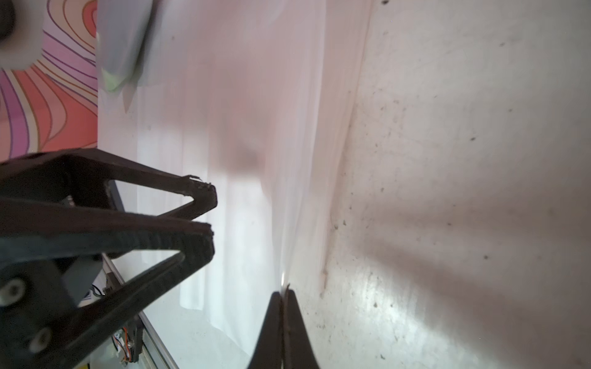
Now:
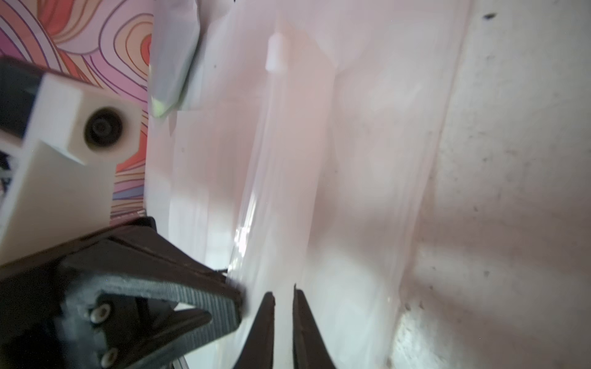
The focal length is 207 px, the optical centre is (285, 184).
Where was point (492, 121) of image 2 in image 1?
[386, 80]
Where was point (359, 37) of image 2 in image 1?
[300, 13]
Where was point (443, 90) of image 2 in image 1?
[357, 58]
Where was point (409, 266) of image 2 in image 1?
[337, 196]
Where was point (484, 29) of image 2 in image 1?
[382, 11]
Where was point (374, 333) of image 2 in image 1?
[314, 255]
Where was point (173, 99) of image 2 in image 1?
[126, 71]
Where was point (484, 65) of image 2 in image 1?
[381, 39]
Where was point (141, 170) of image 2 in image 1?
hidden
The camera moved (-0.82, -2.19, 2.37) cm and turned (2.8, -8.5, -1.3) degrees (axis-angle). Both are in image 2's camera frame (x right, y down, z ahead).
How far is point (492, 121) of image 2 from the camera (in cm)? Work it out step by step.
Same point in image 1: (386, 80)
Lens distortion: small, but non-square pixels can throw off triangulation
Estimated depth ≈ 7.7 cm
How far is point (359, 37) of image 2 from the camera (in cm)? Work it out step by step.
Same point in image 1: (300, 13)
Lens distortion: small, but non-square pixels can throw off triangulation
Estimated depth ≈ 11.5 cm
